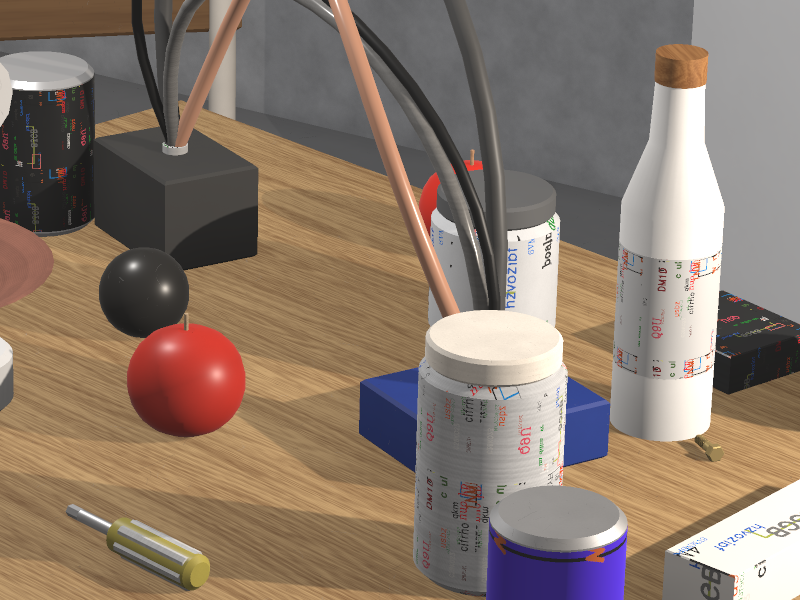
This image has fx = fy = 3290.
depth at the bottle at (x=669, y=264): 6.2ft
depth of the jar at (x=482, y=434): 5.6ft
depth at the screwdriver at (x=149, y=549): 5.8ft
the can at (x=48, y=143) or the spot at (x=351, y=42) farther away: the can at (x=48, y=143)
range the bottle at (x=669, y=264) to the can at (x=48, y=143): 1.6ft
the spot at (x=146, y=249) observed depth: 6.7ft
